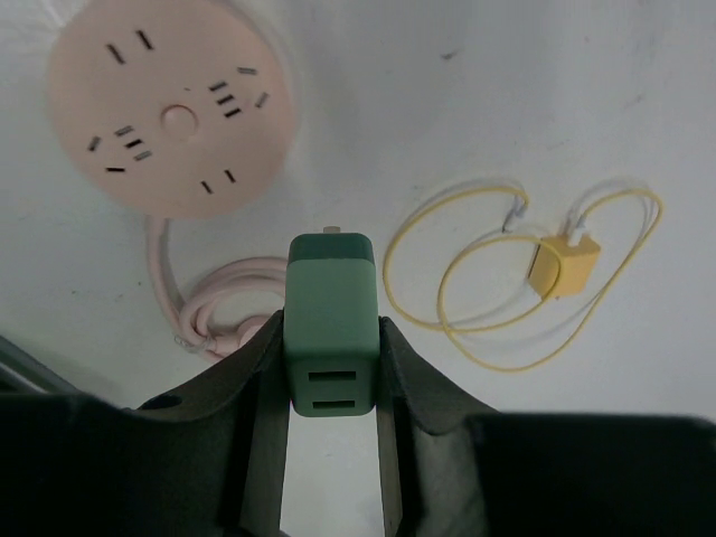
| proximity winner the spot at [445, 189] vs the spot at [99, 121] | The spot at [99, 121]. |
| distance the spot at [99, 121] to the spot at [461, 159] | 200 mm. |
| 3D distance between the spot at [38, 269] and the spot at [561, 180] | 340 mm. |
